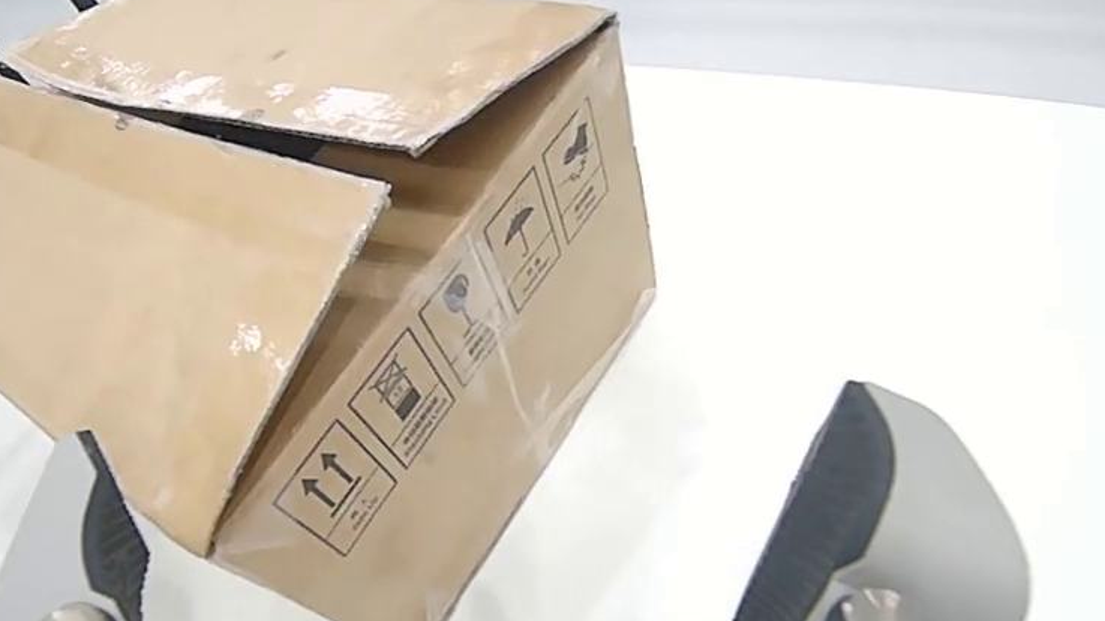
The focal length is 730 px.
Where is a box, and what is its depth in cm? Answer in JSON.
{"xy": [260, 368], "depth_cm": 21.1}
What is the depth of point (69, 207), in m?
0.279
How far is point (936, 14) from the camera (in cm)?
135.6
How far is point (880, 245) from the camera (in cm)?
37.1
